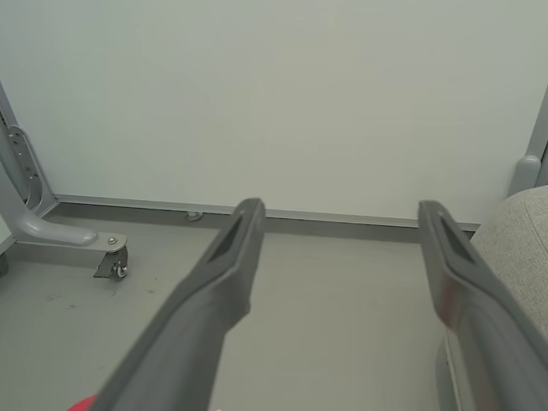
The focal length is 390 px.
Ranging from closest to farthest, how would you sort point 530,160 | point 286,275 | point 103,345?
point 530,160
point 103,345
point 286,275

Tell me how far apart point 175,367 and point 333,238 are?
777 millimetres

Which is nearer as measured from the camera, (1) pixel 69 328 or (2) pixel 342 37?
(2) pixel 342 37

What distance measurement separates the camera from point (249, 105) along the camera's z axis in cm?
67.5

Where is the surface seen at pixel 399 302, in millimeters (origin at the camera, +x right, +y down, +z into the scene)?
(224, 175, 679)

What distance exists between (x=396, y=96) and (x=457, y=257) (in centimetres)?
58.0

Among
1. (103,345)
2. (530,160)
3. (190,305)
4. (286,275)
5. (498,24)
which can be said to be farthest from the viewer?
(286,275)

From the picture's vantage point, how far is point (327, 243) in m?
0.821

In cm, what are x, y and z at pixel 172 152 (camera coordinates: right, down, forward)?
(-19.3, -10.2, 77.0)

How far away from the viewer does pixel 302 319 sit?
67.6 centimetres

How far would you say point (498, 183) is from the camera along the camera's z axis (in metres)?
0.654

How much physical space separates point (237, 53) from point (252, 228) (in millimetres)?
587

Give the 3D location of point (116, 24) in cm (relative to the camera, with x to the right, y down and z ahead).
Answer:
(-25.4, -29.4, 64.0)

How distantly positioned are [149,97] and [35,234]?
13.10 inches

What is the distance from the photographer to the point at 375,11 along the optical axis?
1.772ft

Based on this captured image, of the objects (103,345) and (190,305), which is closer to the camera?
(190,305)

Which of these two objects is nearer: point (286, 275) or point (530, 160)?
point (530, 160)

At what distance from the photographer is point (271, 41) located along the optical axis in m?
0.601

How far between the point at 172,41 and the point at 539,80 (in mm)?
589

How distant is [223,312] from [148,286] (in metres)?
0.737

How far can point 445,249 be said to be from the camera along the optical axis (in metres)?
0.085

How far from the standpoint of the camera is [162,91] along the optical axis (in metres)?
0.696

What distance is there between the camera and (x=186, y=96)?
2.269 feet
